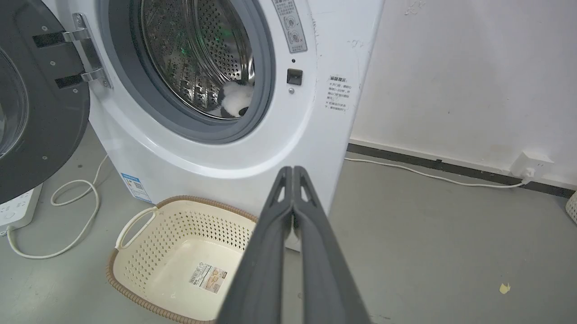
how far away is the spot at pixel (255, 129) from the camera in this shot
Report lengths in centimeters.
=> approx. 41.1cm
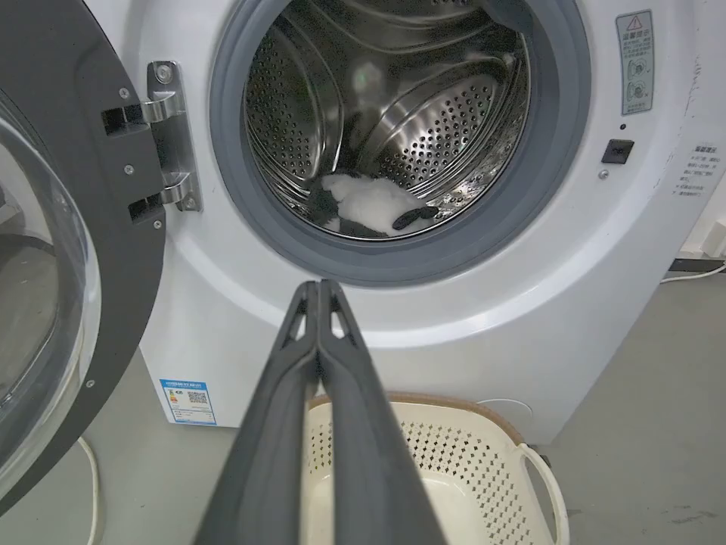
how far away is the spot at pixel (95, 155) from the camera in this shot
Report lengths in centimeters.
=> approx. 24.7cm
